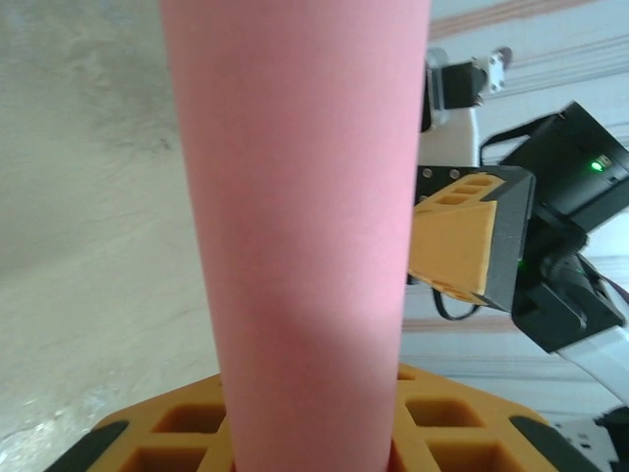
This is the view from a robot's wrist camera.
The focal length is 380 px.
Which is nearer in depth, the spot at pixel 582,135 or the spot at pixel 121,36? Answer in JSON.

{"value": "spot at pixel 582,135"}

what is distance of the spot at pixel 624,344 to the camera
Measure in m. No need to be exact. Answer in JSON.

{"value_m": 0.28}

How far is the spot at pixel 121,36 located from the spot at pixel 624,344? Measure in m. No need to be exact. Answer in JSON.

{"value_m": 0.44}

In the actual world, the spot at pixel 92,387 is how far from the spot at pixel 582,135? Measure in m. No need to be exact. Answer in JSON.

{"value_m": 0.33}

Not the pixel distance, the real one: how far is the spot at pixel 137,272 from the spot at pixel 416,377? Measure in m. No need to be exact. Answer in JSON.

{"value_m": 0.25}

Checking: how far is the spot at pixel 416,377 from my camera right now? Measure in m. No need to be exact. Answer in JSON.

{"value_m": 0.08}

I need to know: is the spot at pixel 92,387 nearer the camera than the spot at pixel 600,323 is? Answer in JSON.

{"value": true}

